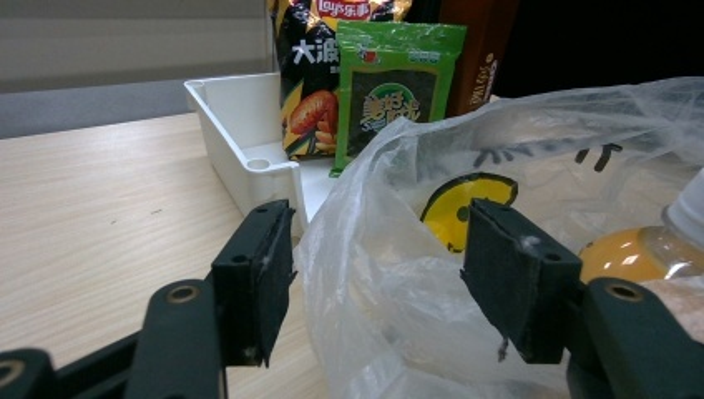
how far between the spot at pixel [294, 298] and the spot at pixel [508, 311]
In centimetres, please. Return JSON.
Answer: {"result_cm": 19.9}
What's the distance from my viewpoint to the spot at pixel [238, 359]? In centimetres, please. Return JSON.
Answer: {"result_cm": 7.3}
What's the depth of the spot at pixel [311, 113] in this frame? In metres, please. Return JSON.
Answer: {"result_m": 0.369}
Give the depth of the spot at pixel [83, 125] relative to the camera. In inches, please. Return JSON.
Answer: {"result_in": 69.0}
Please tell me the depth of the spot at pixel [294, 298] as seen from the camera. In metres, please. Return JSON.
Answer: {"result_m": 0.259}
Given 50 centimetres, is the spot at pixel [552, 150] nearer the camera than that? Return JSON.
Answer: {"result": true}
